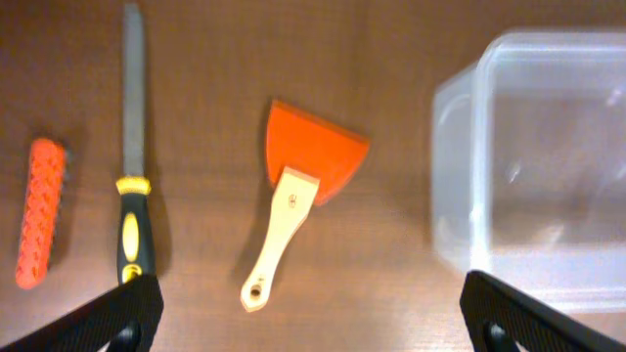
[request] How far ahead, along the approach direction, is the wooden handle at pixel (296, 189) from the gripper fingers? (Unit: metres) Just the number.
[reply] 0.179
[request] is the gripper right of the wooden handle at pixel (296, 189)
Answer yes or no.
[reply] Yes.
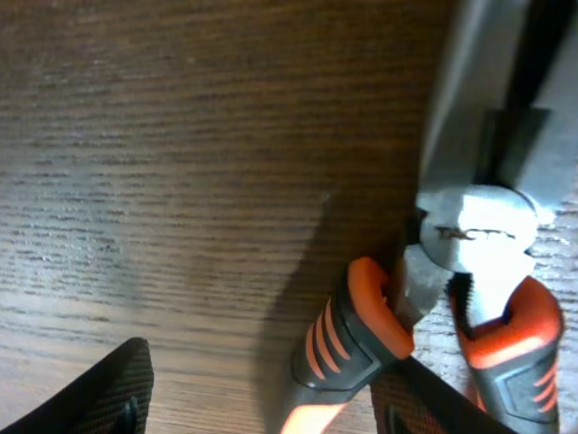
[request] is the gripper right of the pliers
Answer yes or no.
[reply] No.
